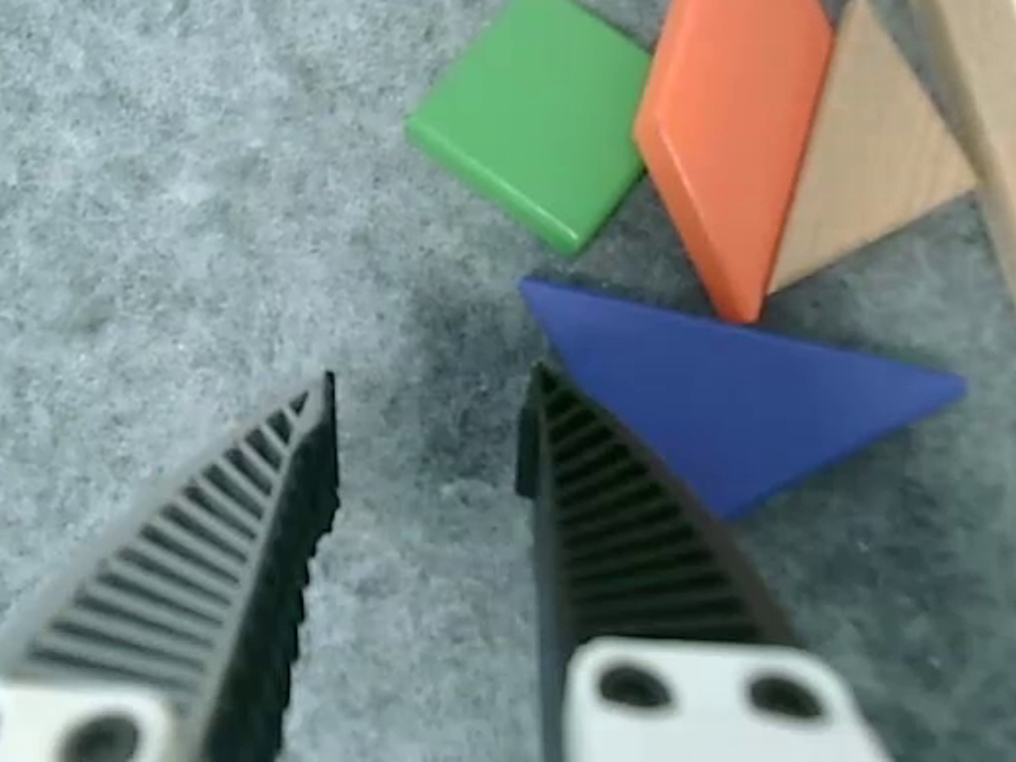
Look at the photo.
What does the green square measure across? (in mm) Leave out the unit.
32

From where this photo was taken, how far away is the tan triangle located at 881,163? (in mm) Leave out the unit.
124

